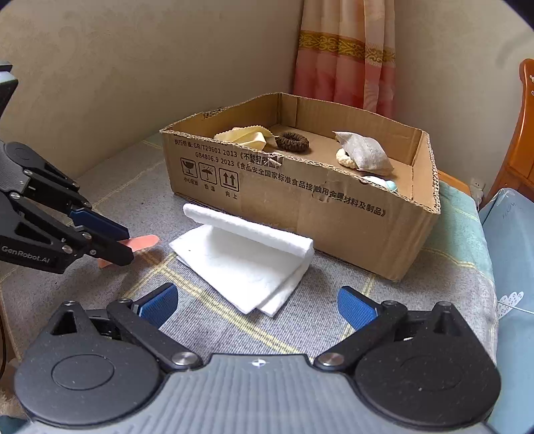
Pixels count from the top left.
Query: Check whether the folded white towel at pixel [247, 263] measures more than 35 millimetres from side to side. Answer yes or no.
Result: yes
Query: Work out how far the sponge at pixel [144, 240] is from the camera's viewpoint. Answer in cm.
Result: It's about 19.8 centimetres away.
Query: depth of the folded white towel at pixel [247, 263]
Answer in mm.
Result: That's 192 millimetres.
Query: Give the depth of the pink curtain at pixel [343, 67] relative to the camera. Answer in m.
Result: Close to 0.632 metres.
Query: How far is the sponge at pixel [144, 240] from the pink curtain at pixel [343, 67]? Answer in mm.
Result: I'd say 772 millimetres.
